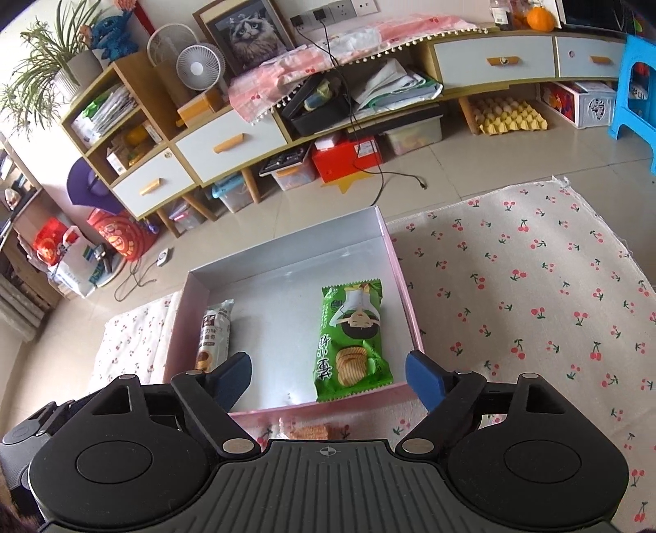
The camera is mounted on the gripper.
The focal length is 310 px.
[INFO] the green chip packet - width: 4.7 cm.
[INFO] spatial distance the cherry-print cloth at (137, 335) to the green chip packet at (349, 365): 38.1 cm.
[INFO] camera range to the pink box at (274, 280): 36.5 cm.
